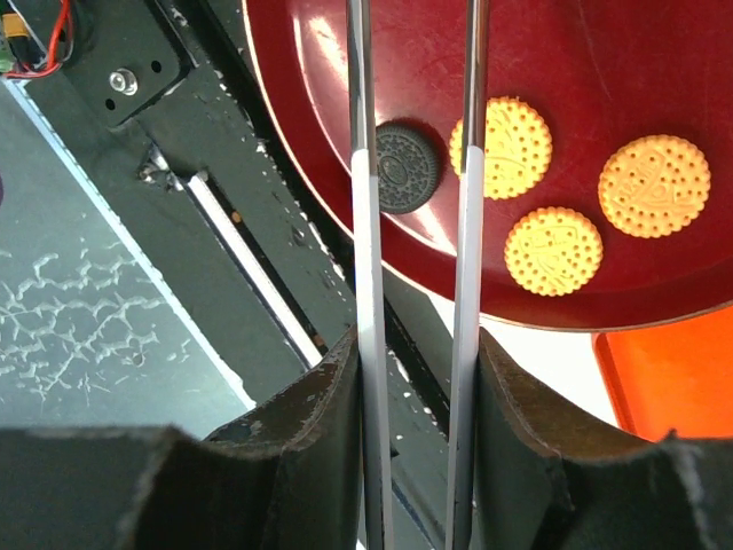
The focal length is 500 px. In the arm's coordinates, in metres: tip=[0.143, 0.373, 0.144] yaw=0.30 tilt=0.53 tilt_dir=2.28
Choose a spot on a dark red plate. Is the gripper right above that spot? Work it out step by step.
Dark red plate: at (692, 69)
Where the gripper would land: (474, 213)
Offset right in the picture ≈ 0.094 m
Offset up in the picture ≈ 0.073 m
Picture right, in the arm's axes = (cos(yaw), sin(yaw)) = (cos(0.30), sin(0.30)) = (0.955, 0.296)
Picture up, in the arm's axes = (-sin(yaw), cos(yaw)) = (-0.296, 0.955)
Move = offset right × picture right + offset up × picture up = 0.094 × (0.955, 0.296) + 0.073 × (-0.296, 0.955) = (0.068, 0.098) m
Target = tip + move = (0.143, 0.373) + (0.068, 0.098) = (0.211, 0.471) m
Distance to move = √(0.068² + 0.098²) = 0.119 m
Lined up (within 0.02 m)? 0.119 ≥ 0.02, so no
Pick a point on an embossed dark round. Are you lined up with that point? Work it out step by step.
Embossed dark round: at (408, 163)
Where the gripper would land: (474, 213)
Offset right in the picture ≈ -0.032 m
Offset up in the picture ≈ 0.028 m
Picture right, in the arm's axes = (cos(yaw), sin(yaw)) = (cos(0.30), sin(0.30)) = (0.955, 0.296)
Picture up, in the arm's axes = (-sin(yaw), cos(yaw)) = (-0.296, 0.955)
Move = offset right × picture right + offset up × picture up = -0.032 × (0.955, 0.296) + 0.028 × (-0.296, 0.955) = (-0.039, 0.017) m
Target = tip + move = (0.143, 0.373) + (-0.039, 0.017) = (0.104, 0.390) m
Distance to move = √((-0.039)² + 0.017²) = 0.043 m
Lined up (within 0.02 m)? 0.043 ≥ 0.02, so no
